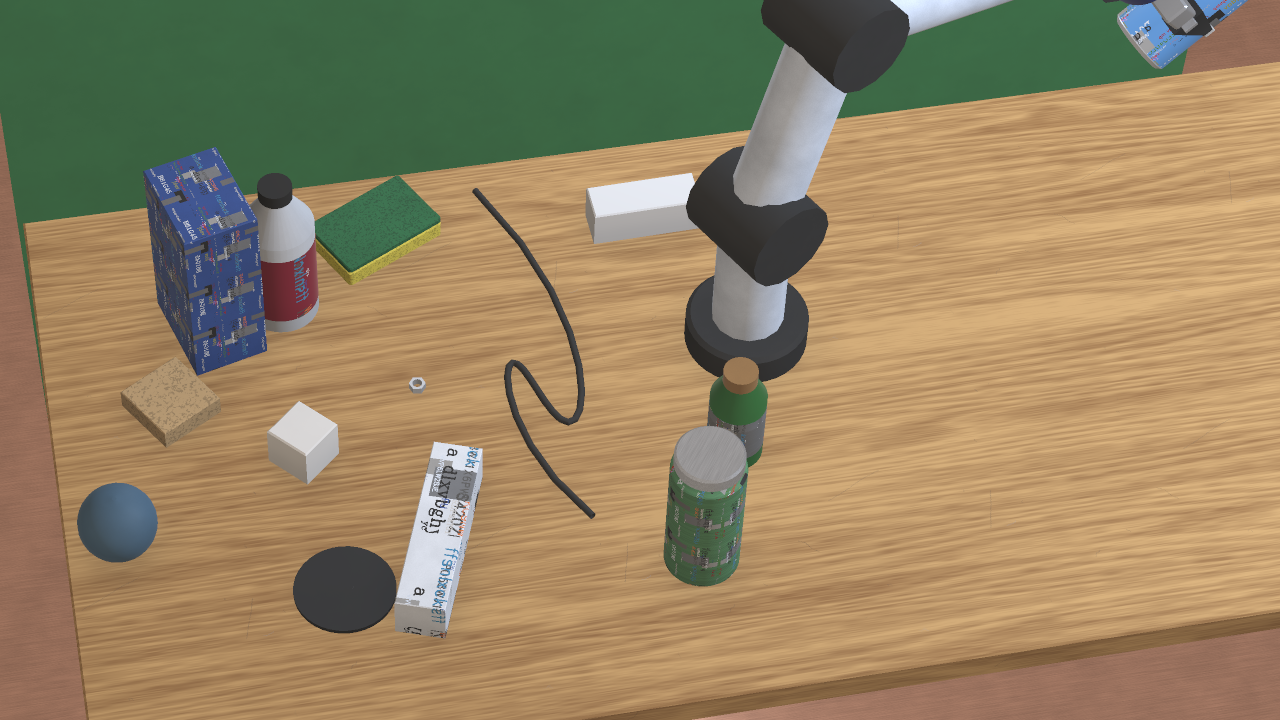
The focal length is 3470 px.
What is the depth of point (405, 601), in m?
2.847
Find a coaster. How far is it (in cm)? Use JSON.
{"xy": [344, 589], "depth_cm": 289.8}
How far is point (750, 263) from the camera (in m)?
2.923
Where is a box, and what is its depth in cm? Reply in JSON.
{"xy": [206, 260], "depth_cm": 293.1}
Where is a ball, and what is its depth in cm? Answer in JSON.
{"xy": [117, 522], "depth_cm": 286.4}
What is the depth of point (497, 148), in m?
3.569
